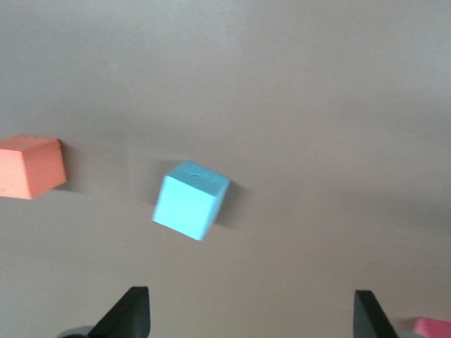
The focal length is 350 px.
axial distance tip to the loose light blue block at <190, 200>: 8.8 in
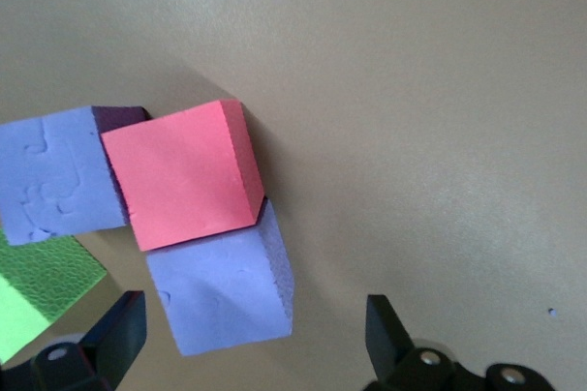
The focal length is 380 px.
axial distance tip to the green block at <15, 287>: 1.1 in
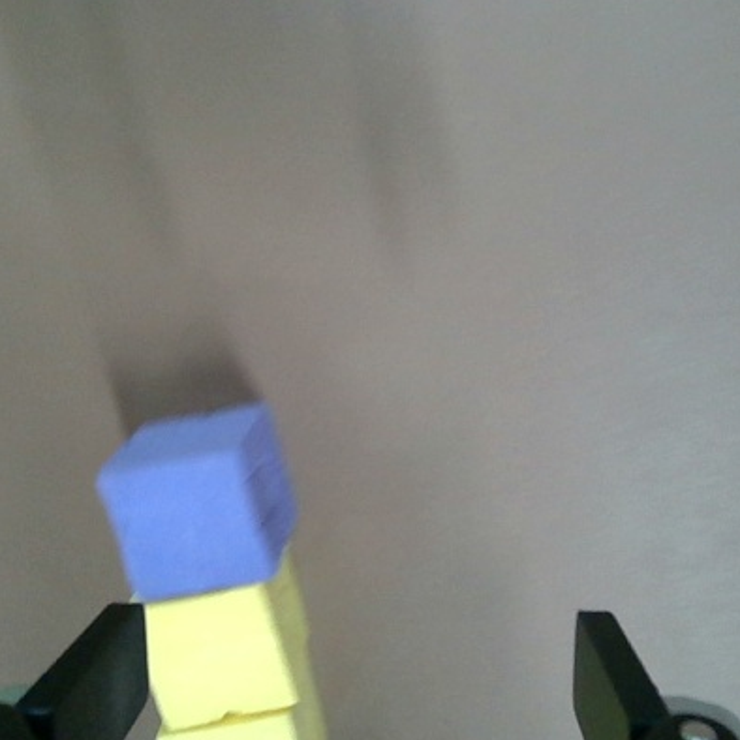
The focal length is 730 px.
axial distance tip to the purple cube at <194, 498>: 5.0 in
